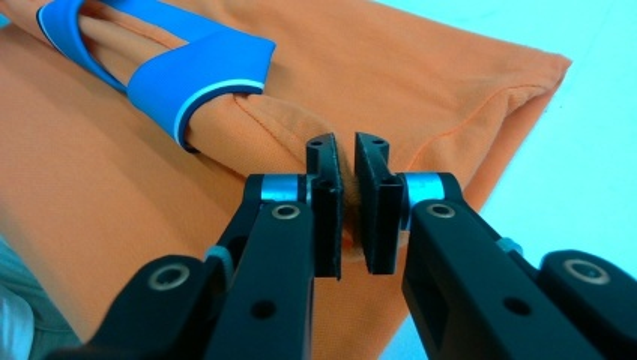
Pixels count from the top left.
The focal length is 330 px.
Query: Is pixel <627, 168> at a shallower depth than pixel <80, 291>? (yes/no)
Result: No
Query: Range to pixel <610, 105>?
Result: Around 19.3 cm
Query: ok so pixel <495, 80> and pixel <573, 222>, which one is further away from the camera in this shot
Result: Pixel <495, 80>
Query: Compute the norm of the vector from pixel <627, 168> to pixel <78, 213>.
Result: Around 28.5 cm
